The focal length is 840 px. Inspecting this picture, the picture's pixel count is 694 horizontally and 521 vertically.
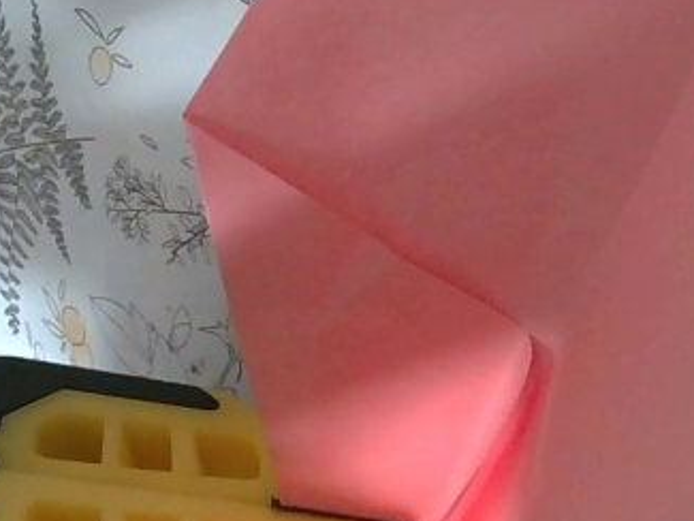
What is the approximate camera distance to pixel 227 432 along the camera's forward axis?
13.2 centimetres

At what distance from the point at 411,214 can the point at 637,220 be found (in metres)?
0.025

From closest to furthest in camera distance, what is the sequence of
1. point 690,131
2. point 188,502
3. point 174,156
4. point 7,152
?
1. point 690,131
2. point 188,502
3. point 174,156
4. point 7,152

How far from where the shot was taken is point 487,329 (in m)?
0.105

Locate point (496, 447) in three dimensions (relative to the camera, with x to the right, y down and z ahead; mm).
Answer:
(20, 25, 114)

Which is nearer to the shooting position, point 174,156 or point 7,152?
point 174,156

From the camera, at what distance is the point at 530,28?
0.090 metres

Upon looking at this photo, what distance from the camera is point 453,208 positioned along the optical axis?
3.84 inches

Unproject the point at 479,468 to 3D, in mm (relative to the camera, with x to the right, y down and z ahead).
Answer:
(18, 29, 116)

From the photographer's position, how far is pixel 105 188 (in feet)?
0.585

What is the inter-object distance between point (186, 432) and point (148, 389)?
0.036ft

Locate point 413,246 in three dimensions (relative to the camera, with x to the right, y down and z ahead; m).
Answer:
(0.008, -0.002, 0.099)

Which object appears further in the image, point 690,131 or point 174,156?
point 174,156

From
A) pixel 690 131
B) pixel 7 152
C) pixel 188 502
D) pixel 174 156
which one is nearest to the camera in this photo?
pixel 690 131

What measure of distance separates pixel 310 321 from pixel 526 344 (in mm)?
27

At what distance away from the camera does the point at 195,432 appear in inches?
5.08

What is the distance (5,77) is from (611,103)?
15.9cm

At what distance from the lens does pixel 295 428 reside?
110 millimetres

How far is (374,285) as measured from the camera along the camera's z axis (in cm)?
10.1

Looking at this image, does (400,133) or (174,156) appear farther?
(174,156)

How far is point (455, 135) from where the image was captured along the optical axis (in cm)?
9.4
